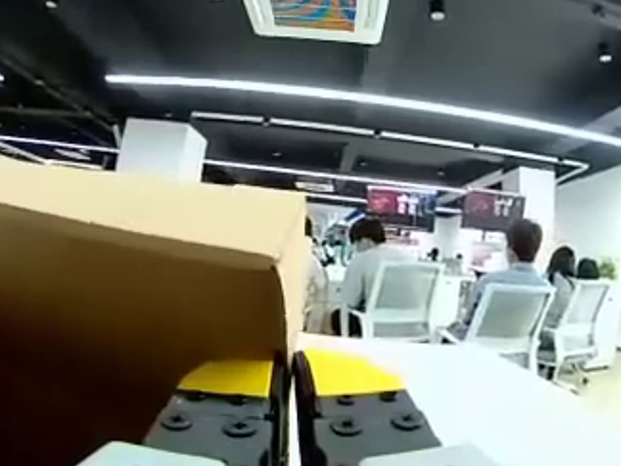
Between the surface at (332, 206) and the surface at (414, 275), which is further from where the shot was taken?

It would be the surface at (332, 206).

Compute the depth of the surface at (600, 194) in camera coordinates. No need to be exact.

About 4.6 m.

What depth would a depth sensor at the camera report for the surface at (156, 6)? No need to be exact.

Around 2.7 m.

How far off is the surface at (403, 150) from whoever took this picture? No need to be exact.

About 5.5 m from the camera.

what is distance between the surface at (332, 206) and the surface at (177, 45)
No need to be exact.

Around 3.1 m.

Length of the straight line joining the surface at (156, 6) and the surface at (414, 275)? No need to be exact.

Estimated: 2.8 m.

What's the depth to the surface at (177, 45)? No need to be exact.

The camera is 3.3 m from the surface at (177, 45).

